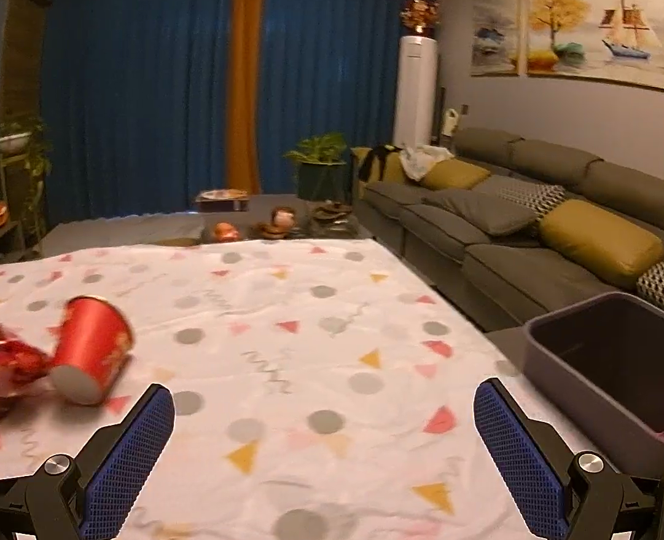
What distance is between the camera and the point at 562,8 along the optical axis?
1646mm

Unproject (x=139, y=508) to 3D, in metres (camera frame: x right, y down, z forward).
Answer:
(-0.121, 0.149, 0.177)

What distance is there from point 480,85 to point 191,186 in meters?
2.55

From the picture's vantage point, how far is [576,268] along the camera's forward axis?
54.93 inches

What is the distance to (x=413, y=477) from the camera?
8.84 inches

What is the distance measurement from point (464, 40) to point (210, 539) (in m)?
3.54

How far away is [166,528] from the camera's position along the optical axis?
169 mm

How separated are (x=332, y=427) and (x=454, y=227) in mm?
1625

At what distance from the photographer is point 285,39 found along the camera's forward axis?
2741 mm

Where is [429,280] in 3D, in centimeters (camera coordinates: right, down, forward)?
(50.8, 5.4, 190.9)

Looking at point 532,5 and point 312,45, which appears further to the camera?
point 312,45

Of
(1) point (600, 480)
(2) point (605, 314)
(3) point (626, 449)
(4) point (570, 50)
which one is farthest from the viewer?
(4) point (570, 50)

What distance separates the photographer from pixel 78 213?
270.3cm

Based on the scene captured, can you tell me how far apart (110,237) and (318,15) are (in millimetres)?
2508

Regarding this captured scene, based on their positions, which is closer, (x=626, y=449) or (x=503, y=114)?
(x=626, y=449)

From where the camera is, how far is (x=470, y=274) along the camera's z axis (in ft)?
5.02

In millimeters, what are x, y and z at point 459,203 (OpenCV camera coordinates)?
(676, -353, 1890)

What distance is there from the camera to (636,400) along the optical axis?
352mm

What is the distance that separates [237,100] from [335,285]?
2.82 m

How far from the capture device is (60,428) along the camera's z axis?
0.22 meters

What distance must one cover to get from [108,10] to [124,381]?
3374 mm

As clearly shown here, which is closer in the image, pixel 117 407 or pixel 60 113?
pixel 117 407

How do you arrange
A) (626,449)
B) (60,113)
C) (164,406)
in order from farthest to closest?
1. (60,113)
2. (626,449)
3. (164,406)
